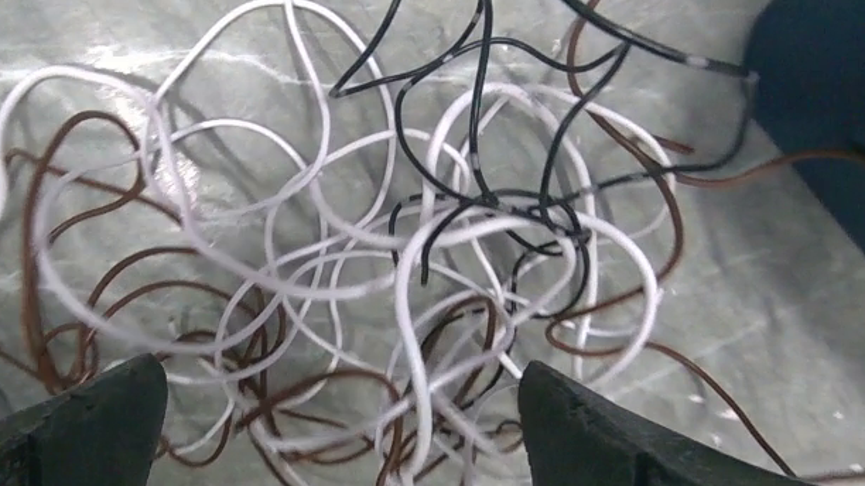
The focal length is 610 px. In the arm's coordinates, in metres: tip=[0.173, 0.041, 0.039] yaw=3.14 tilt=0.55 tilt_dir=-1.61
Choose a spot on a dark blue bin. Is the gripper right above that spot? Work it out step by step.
Dark blue bin: at (854, 54)
Spot straight below the gripper: (342, 318)
Gap right in the picture ≈ 0.101 m
Gap up in the picture ≈ 0.072 m
Picture right, in the arm's axes = (cos(yaw), sin(yaw)) = (cos(3.14), sin(3.14)) = (-1.000, 0.002)
Picture up, in the arm's axes = (-sin(yaw), cos(yaw)) = (-0.002, -1.000)
Move = gap right · picture right + gap up · picture up = 0.101 · (-1.000, 0.002) + 0.072 · (-0.002, -1.000) = (-0.101, -0.072) m
Target = tip + move = (0.173, 0.041) + (-0.101, -0.072) = (0.072, -0.031) m
Distance to move = √((-0.101)² + (-0.072)²) = 0.124 m
Lined up (within 0.02 m)? 0.124 ≥ 0.02, so no
